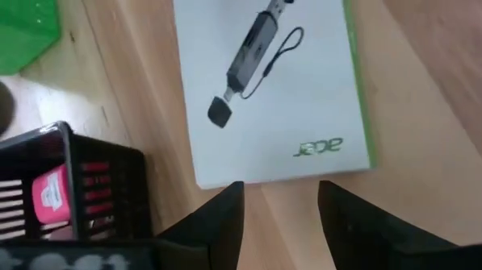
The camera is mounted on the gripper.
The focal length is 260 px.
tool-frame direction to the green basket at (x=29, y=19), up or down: up
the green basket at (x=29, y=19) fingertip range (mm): 233
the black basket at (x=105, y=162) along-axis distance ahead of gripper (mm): 32
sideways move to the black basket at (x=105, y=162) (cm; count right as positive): -9.4
